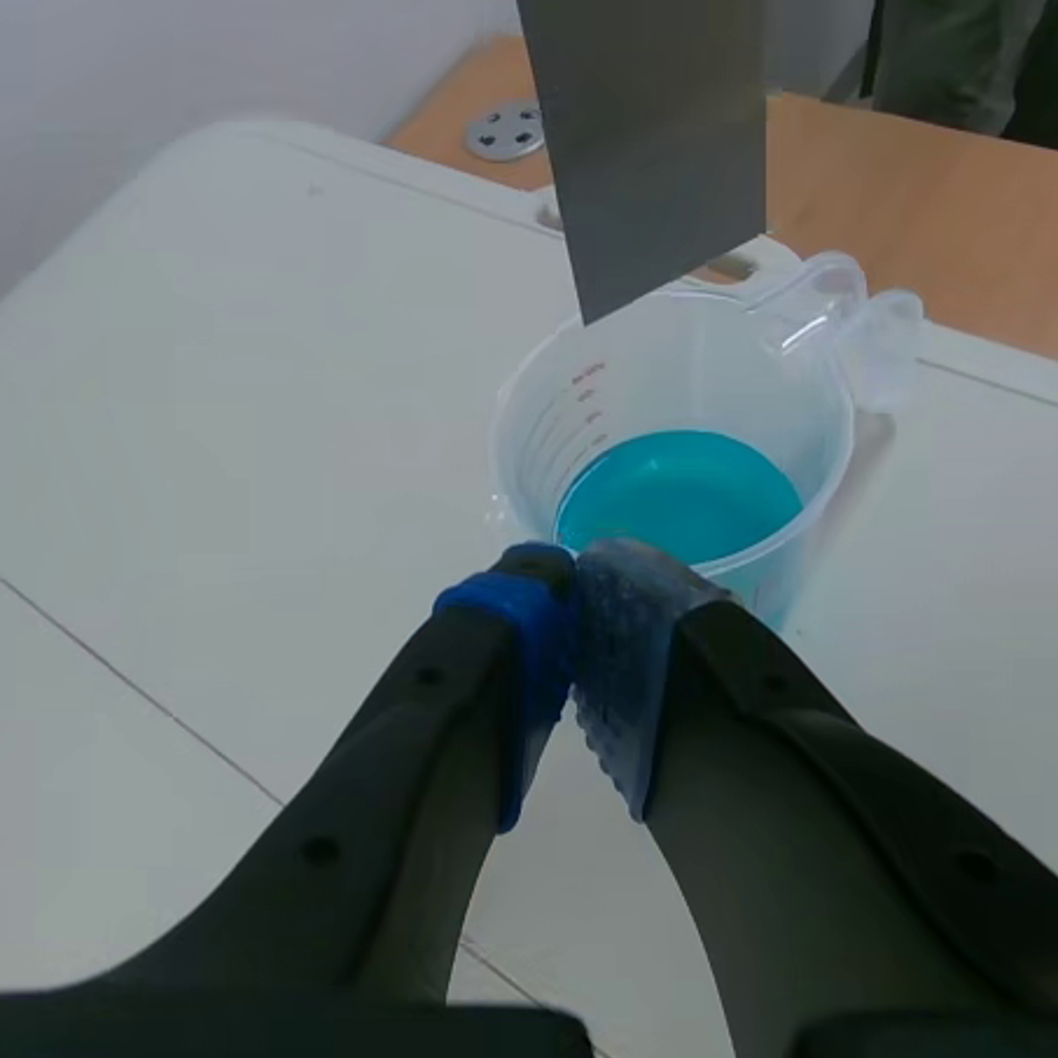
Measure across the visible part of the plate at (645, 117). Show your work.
Actual size ≈ 5.0 cm
Edge pixels: (548, 148), (765, 143)
Size in the image = √((765 − 548)² + (148 − 143)²) = 217 px
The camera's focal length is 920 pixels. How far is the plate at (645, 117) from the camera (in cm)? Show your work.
Distance = focal length × actual size ÷ size in the image = 920 × 5.0 ÷ 217 = 21.2 cm
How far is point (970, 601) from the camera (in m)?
0.282
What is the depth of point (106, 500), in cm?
38.1
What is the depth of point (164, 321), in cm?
42.8
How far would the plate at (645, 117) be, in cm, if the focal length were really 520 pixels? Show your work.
Distance = focal length × actual size ÷ size in the image = 520 × 5.0 ÷ 217 = 12.0 cm
